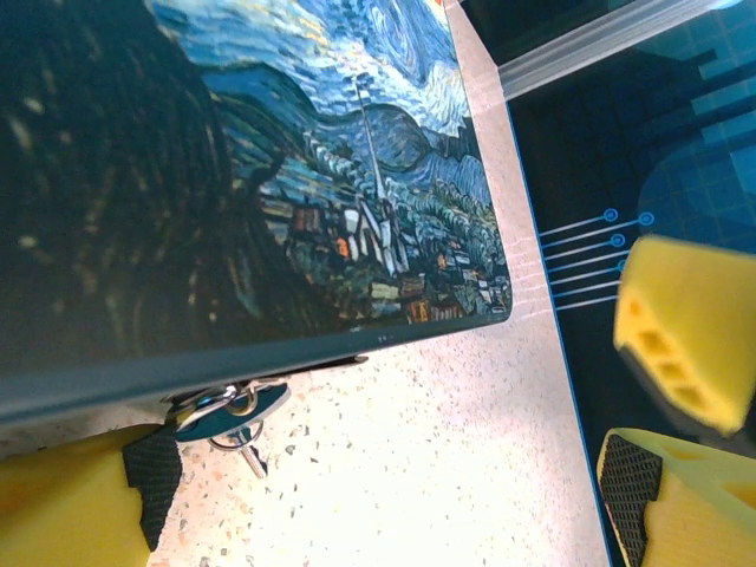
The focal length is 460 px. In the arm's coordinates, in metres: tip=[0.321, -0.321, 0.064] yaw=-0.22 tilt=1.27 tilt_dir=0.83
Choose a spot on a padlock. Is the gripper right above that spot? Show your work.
Padlock: pixel (230, 408)
Where the gripper would land: (201, 467)
Error right in the picture ≈ -0.004 m
Error up in the picture ≈ 0.013 m
Picture right, in the arm's axes = (cos(yaw), sin(yaw)) = (cos(-0.22), sin(-0.22)) = (0.976, -0.218)
Picture up, in the arm's axes = (-sin(yaw), cos(yaw)) = (0.218, 0.976)
Move = error right * picture right + error up * picture up = -0.004 * (0.976, -0.218) + 0.013 * (0.218, 0.976) = (-0.001, 0.014) m
Target = tip + move = (0.321, -0.321) + (-0.001, 0.014) = (0.320, -0.307) m
Distance to move = sqrt((-0.001)^2 + 0.014^2) = 0.014 m
Lined up (within 0.02 m)? 0.014 < 0.02, so yes
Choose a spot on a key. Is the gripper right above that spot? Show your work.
Key: pixel (246, 451)
Where the gripper would land: (201, 467)
Error right in the picture ≈ 0.014 m
Error up in the picture ≈ 0.005 m
Picture right, in the arm's axes = (cos(yaw), sin(yaw)) = (cos(-0.22), sin(-0.22)) = (0.976, -0.218)
Picture up, in the arm's axes = (-sin(yaw), cos(yaw)) = (0.218, 0.976)
Move = error right * picture right + error up * picture up = 0.014 * (0.976, -0.218) + 0.005 * (0.218, 0.976) = (0.015, 0.002) m
Target = tip + move = (0.321, -0.321) + (0.015, 0.002) = (0.336, -0.319) m
Distance to move = sqrt(0.015^2 + 0.002^2) = 0.015 m
Lined up (within 0.02 m)? 0.015 < 0.02, so yes
